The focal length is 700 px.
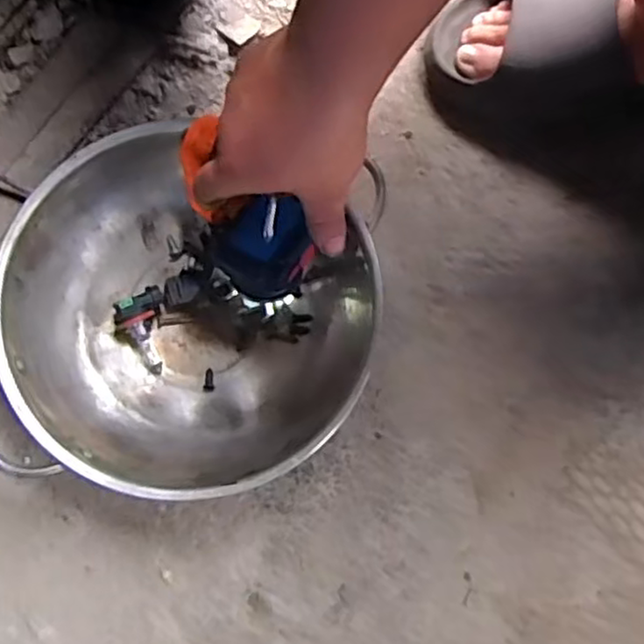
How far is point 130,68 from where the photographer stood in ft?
1.822

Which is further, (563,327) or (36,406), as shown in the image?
(563,327)

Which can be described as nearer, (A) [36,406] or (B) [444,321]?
(A) [36,406]

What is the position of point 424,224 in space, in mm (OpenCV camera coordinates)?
(82, -79, 564)

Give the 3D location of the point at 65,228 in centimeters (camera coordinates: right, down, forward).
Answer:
(-19.1, -7.0, 51.4)

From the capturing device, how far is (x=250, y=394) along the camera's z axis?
53.2cm

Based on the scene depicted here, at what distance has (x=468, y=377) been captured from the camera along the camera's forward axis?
1.763 ft

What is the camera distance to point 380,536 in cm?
51.1

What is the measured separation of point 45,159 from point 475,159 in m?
0.345

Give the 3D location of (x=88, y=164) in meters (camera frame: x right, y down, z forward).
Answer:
(-0.169, -0.114, 0.499)

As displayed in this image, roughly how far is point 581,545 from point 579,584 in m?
0.026

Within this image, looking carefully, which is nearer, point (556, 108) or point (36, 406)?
point (36, 406)

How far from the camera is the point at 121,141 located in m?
0.499

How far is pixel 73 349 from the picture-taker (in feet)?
1.712

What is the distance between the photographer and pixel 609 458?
0.519 m

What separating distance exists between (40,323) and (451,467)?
12.52 inches

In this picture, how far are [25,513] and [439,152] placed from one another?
1.397ft

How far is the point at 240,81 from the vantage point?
392 mm

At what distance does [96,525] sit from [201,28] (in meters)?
0.407

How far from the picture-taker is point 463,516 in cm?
51.3

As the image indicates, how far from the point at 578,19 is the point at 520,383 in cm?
28.2
